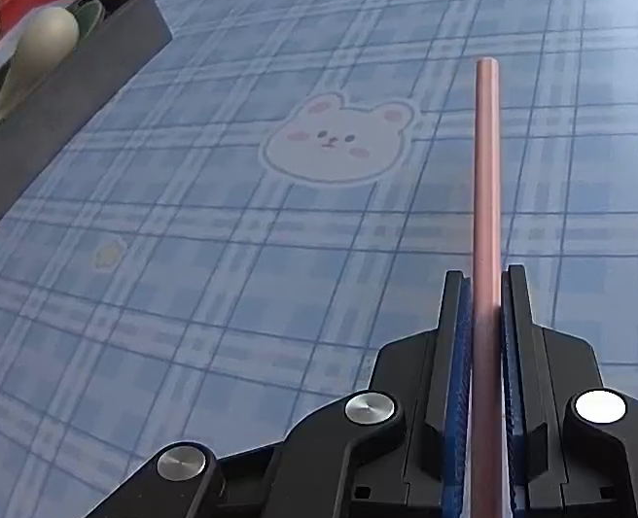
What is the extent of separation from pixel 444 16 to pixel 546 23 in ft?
0.169

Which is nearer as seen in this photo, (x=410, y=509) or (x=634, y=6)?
(x=410, y=509)

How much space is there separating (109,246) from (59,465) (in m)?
0.097

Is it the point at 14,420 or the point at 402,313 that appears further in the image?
the point at 14,420

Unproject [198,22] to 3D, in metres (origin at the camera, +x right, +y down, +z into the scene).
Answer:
(-0.083, -0.146, 0.362)

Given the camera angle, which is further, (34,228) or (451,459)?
(34,228)

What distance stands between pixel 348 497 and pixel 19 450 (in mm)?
180

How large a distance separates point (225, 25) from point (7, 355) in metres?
0.226

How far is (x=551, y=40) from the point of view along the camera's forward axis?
22.1 cm

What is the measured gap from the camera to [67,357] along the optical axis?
0.218m

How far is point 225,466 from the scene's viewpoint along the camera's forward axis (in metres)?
0.084

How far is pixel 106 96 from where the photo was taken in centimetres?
33.8

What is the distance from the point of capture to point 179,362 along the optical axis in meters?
0.195

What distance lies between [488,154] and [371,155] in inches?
3.47

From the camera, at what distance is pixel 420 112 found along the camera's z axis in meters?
0.223

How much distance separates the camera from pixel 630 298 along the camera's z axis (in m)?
0.144

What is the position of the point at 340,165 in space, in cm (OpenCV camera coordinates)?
(0.8, -3.4, 22.2)

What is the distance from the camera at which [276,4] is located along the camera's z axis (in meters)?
0.337

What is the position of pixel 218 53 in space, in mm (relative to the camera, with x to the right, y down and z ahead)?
(-60, -111, 322)

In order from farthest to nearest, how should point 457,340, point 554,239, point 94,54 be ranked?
point 94,54 > point 554,239 > point 457,340

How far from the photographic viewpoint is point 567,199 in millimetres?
171

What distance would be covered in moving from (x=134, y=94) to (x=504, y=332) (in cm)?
28.9

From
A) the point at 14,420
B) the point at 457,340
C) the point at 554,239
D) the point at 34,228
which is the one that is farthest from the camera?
the point at 34,228
